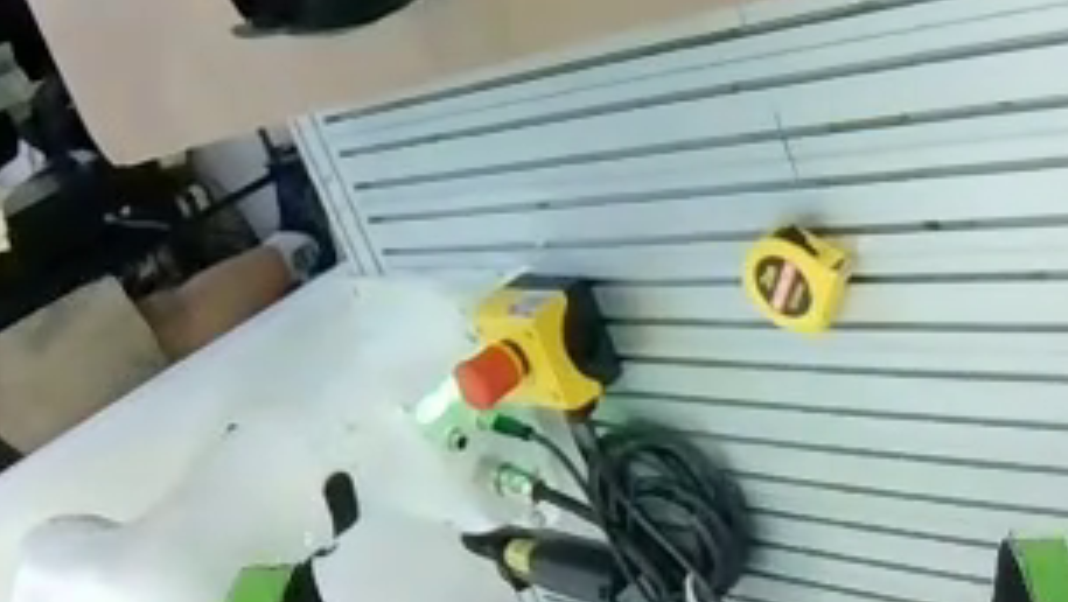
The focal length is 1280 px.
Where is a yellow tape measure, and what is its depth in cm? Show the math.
Pixel: (793, 271)
Endpoints: (751, 256), (839, 300)
Size in pixels = √((839 - 751)² + (300 - 256)²) = 98 px
Actual size ≈ 5.7 cm
Depth = focal length × actual size / size in pixels = 1280 × 5.7 / 98 = 74.4 cm
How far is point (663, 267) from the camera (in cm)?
81.4
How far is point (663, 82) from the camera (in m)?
0.733
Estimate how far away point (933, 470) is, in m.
0.733
